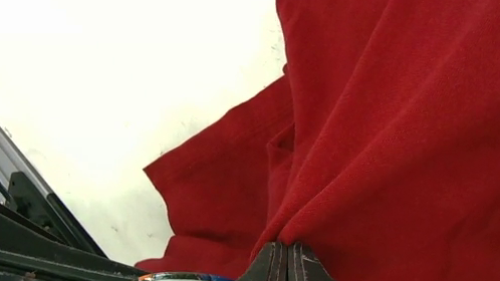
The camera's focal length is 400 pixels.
Relative to the end effector, the fabric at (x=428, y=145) falls on the right.
The approach-axis offset between the TCP and the fabric is 0.8 inches.
